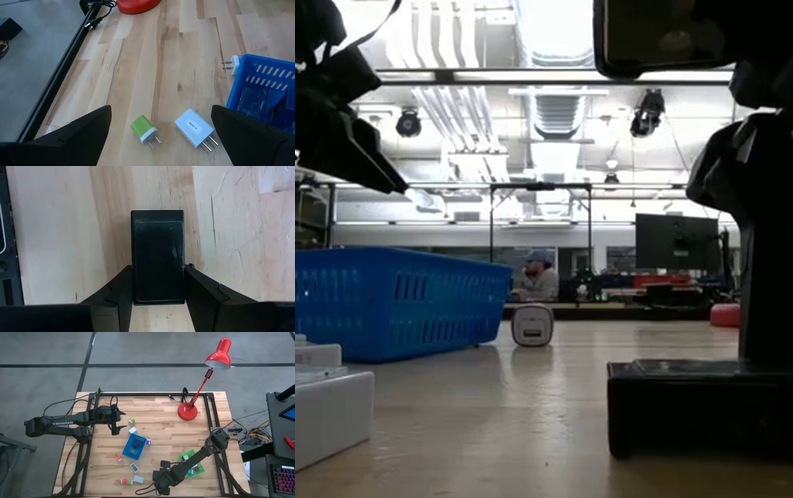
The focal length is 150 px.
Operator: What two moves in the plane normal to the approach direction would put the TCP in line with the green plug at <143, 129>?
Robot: 18 mm to the left, 85 mm down.
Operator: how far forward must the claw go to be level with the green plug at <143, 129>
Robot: 91 mm.
